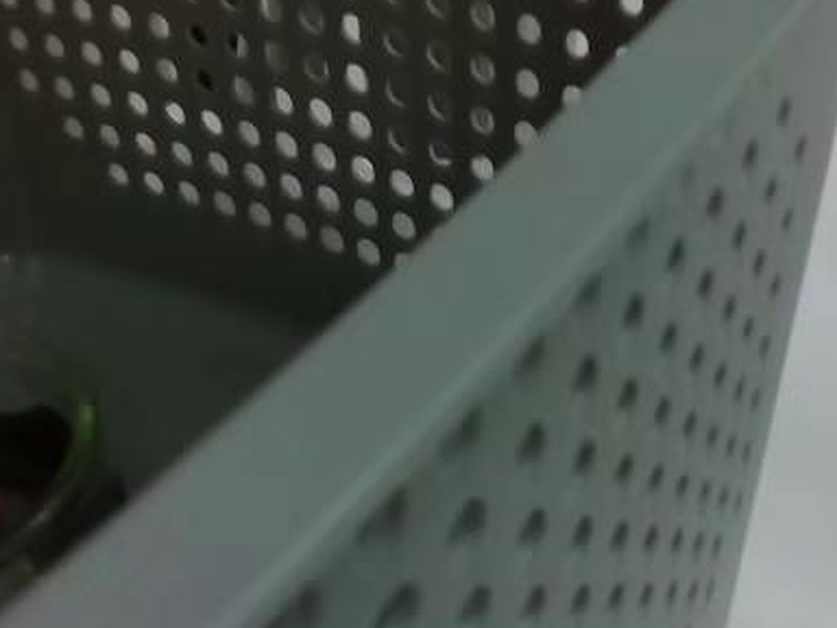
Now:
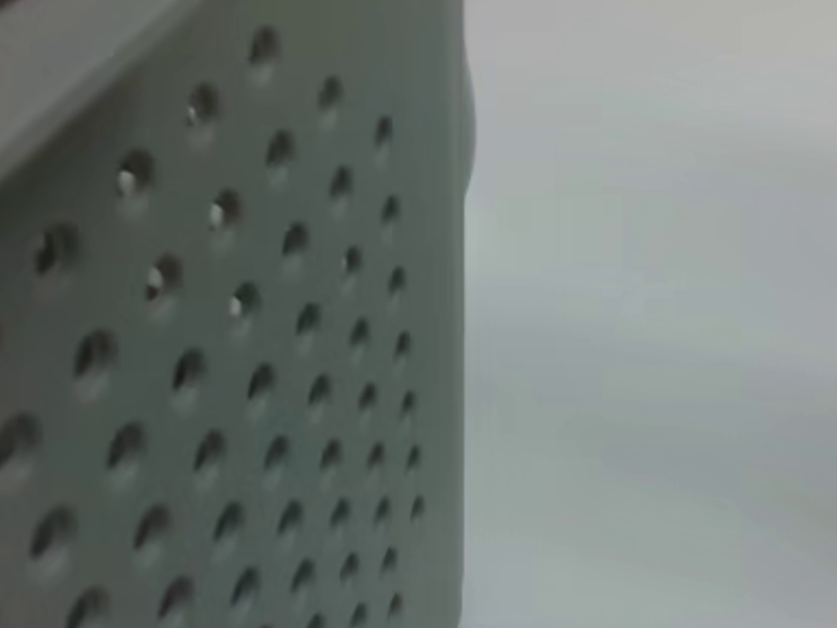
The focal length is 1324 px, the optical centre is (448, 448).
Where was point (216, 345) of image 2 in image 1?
[687, 319]
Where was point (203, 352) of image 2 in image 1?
[680, 323]
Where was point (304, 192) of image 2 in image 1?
[752, 195]
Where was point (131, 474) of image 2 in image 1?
[627, 420]
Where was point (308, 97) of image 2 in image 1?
[773, 112]
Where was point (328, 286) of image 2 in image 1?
[743, 282]
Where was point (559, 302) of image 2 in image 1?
[795, 338]
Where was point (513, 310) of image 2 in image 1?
hidden
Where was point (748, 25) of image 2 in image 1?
out of view
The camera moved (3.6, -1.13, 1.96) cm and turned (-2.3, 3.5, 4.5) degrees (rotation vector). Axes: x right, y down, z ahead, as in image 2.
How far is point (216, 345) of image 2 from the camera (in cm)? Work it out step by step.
In image 1: (687, 319)
Lens distortion: small
With the camera's turn undone = (687, 319) rotated by (2.3, -3.5, -4.5) degrees = (592, 251)
Shift in x = 592 - 216 = 376 px
Pixels from centre = 592 - 448 = 144 px
Depth = (focal length * move right - pixels from centre * move ahead) / shift = (1324 * 3.6 - 144 * 1.96) / 376 = (4766.4 - 282.24) / 376 = 4484.16 / 376 = 11.9 cm
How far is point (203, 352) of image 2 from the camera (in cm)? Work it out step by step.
In image 1: (680, 323)
Lens distortion: small
With the camera's turn undone = (680, 323) rotated by (2.3, -3.5, -4.5) degrees = (586, 256)
Shift in x = 586 - 203 = 383 px
Pixels from centre = 586 - 448 = 138 px
Depth = (focal length * move right - pixels from centre * move ahead) / shift = (1324 * 3.6 - 138 * 1.96) / 383 = (4766.4 - 270.48) / 383 = 4495.92 / 383 = 11.7 cm
